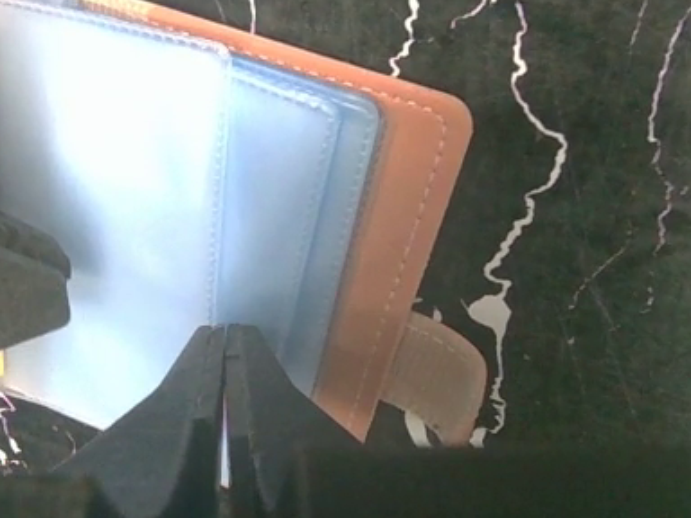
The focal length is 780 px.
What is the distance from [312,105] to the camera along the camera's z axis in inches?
5.07

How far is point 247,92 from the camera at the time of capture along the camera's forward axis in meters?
0.13

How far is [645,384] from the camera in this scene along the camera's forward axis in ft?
0.45

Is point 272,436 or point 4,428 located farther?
point 4,428

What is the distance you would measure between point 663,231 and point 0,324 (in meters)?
0.11

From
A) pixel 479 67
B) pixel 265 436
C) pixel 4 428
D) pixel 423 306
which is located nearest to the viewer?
pixel 265 436

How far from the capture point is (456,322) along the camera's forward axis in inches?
5.68

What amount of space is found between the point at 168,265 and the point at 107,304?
0.78 inches

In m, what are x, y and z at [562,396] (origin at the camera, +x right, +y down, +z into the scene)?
(0.037, 0.024, 0.144)

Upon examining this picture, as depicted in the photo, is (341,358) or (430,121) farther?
(341,358)

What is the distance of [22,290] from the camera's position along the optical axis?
0.13 meters

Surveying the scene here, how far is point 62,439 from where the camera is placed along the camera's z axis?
20.2 centimetres

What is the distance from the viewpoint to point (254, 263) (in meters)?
0.14

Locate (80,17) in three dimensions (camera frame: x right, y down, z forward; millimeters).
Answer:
(-48, -44, 134)

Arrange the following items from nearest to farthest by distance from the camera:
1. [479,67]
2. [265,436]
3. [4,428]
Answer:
[265,436] → [479,67] → [4,428]

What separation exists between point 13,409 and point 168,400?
0.12 metres

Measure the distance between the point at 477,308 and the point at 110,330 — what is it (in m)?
0.08

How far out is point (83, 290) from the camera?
0.16 m

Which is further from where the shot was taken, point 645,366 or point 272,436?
point 645,366

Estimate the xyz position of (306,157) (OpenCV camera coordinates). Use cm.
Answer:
(-0.7, -1.7, 13.3)

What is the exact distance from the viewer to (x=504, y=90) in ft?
0.40

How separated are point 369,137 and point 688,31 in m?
0.05
